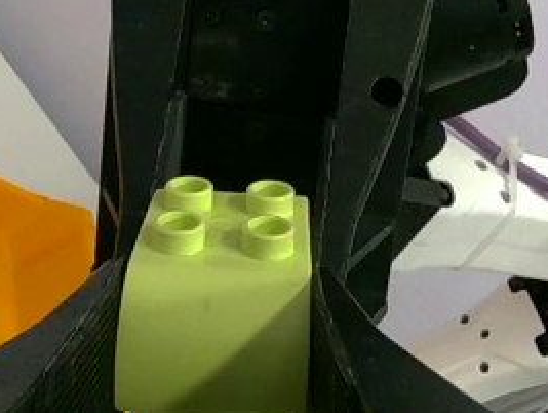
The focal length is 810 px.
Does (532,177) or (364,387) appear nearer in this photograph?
(364,387)

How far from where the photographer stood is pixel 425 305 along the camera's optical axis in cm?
89.0

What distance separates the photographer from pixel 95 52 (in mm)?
788

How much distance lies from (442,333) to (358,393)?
1.545ft

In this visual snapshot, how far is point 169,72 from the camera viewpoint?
0.187m

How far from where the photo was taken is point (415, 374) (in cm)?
9.5

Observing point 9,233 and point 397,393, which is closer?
point 397,393

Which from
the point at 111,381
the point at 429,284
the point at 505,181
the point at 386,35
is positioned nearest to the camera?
the point at 111,381

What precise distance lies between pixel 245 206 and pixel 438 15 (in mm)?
155

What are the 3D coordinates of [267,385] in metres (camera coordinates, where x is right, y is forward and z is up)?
(-0.001, 0.133, -0.029)

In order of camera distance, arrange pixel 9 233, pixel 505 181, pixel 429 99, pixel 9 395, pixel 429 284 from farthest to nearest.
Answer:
pixel 429 284, pixel 9 233, pixel 505 181, pixel 429 99, pixel 9 395

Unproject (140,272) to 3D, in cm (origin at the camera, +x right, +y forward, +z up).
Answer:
(-2.2, 13.5, -1.1)

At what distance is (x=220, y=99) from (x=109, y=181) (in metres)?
0.043

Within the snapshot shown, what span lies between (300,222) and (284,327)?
2.6cm

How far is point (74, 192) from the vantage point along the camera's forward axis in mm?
773

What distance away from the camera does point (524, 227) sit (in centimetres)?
40.4

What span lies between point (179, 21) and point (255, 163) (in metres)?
0.043

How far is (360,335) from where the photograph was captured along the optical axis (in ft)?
0.355

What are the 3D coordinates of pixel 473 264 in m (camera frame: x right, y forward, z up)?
(0.102, 0.418, -0.029)

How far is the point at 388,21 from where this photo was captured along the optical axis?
0.195 meters

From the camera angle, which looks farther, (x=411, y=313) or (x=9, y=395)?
(x=411, y=313)

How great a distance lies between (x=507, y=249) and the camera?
16.37 inches
